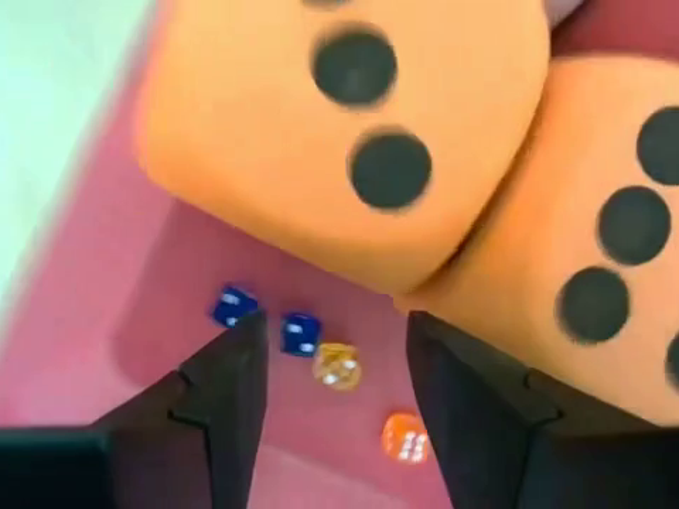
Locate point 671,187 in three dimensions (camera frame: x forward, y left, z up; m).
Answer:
(0.107, -0.073, 0.015)

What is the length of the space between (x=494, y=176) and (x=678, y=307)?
5.2 centimetres

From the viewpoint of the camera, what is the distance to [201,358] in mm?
77

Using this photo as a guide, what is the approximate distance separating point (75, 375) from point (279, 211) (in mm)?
120

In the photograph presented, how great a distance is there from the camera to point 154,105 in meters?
0.093

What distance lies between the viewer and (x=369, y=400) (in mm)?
180

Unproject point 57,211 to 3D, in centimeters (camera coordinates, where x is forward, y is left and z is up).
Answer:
(15.7, 10.2, 1.6)

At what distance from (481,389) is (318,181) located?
0.049 meters

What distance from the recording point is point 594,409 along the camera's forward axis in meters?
0.066

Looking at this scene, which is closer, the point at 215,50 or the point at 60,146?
the point at 215,50

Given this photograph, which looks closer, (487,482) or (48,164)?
(487,482)

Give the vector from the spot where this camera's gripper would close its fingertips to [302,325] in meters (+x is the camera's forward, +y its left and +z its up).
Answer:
(0.058, 0.015, -0.008)

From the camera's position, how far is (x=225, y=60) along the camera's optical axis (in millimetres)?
90

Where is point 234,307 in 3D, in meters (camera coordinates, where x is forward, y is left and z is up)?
(0.164, 0.038, -0.019)

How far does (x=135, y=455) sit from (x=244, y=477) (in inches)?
1.88

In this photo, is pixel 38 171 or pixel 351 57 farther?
pixel 38 171

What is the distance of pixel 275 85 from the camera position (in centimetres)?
9.1

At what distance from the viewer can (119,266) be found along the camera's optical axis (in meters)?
0.161

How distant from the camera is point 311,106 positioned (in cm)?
9.2

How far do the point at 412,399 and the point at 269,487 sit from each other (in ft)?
0.213

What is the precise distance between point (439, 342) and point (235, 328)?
1.58 inches

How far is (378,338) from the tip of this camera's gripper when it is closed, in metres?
0.072

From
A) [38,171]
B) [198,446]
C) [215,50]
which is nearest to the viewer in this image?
[198,446]

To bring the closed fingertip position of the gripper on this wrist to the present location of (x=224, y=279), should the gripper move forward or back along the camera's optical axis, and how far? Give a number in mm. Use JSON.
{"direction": "forward", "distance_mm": 58}

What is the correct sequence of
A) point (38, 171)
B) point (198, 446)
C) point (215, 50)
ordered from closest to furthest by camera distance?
point (198, 446), point (215, 50), point (38, 171)

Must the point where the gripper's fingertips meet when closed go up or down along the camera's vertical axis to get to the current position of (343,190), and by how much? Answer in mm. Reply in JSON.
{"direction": "up", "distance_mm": 31}

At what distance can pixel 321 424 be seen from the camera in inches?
6.97
